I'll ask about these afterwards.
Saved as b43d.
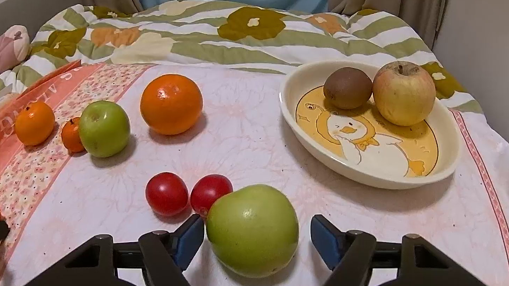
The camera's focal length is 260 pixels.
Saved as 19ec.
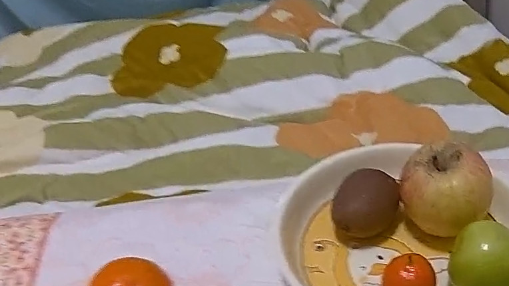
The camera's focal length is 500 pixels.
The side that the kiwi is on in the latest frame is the right.
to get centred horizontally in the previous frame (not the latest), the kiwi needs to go left.
